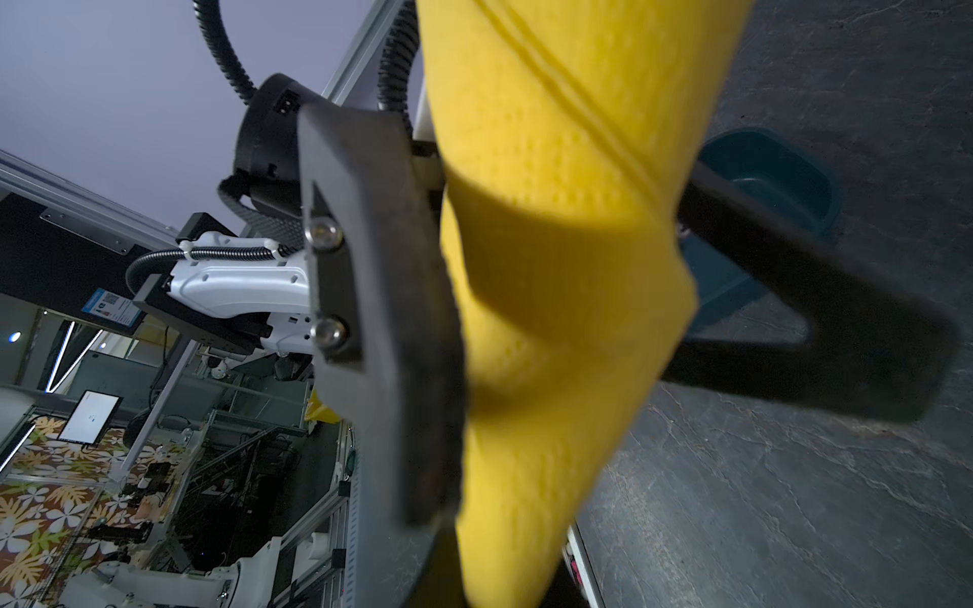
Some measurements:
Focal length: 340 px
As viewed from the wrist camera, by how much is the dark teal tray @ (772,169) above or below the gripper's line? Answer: 0.033 m up.
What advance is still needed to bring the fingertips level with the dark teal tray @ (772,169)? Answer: About 0.312 m.
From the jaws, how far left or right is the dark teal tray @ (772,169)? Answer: 0.300 m right.
